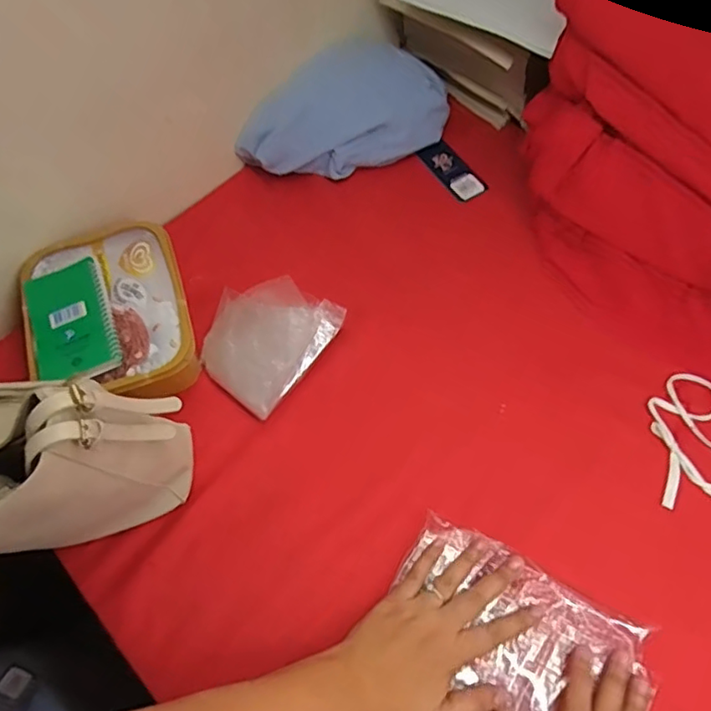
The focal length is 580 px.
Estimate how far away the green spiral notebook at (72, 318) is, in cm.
60.8
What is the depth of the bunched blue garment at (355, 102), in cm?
76.6
